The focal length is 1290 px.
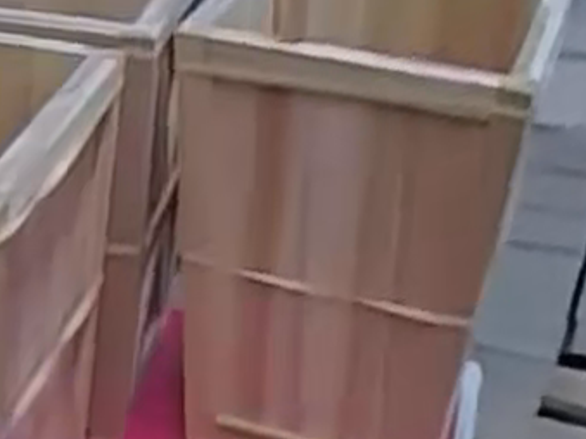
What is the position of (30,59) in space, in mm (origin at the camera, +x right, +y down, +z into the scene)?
(-170, -104, 833)

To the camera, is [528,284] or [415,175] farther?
[528,284]

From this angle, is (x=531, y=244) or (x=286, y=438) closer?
(x=286, y=438)

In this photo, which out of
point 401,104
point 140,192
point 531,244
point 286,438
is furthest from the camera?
point 531,244

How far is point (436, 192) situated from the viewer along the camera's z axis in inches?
36.72

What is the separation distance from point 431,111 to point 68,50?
239mm

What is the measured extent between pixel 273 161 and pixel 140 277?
0.139 m

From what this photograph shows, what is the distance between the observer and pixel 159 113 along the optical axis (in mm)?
942

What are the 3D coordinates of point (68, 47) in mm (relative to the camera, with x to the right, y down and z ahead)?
(-145, -111, 833)

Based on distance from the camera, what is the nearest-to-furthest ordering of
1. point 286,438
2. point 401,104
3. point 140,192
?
point 401,104 → point 140,192 → point 286,438

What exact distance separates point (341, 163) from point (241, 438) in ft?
0.871

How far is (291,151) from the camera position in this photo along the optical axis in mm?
955

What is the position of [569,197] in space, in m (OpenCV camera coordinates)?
(0.322, -0.024, 1.555)

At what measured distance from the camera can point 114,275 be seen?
3.226ft

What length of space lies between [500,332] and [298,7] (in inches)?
29.76

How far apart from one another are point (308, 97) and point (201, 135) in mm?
116

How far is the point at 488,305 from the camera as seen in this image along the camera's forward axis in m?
1.667

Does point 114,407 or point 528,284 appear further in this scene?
point 528,284

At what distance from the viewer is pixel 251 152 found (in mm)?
968

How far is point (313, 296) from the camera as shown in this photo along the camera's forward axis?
984 millimetres

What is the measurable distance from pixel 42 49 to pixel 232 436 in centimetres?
39.5

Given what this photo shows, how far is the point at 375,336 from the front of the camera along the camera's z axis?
98.6 cm

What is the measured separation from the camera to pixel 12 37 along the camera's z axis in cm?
82.4
